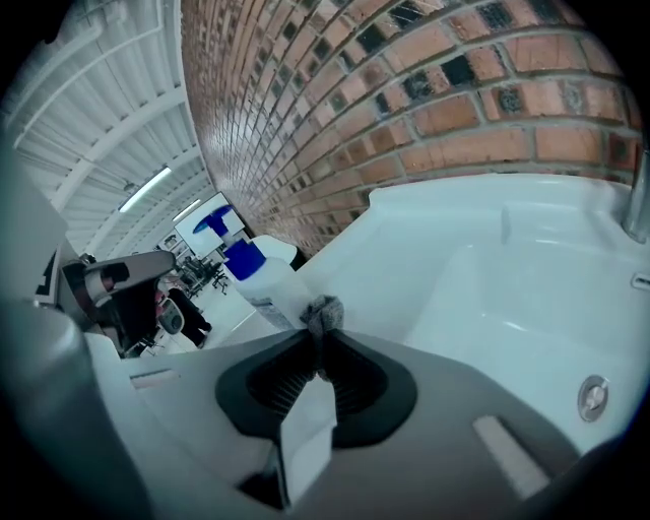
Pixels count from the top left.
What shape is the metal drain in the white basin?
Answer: The drain is round.
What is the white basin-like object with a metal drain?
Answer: It is a sink.
quick q: pixel (405, 184) under 0.1 metres from the cam? Answer yes or no.
Answer: no
Work out which of the spot located at (256, 281) and pixel (257, 189) is closer to the camera. Reply in plain English.
Answer: The spot located at (256, 281) is the nearer one.
Estimate the camera's range to the small grey cloth located at (323, 314). Reply in plain English.
Answer: About 0.10 metres.
Estimate how far from the lens pixel (355, 355) is. Reply in plain English.
Answer: I'd say 0.07 metres.
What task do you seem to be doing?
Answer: I seem to be holding a grey scrubbing cloth at a sink, probably to clean it.
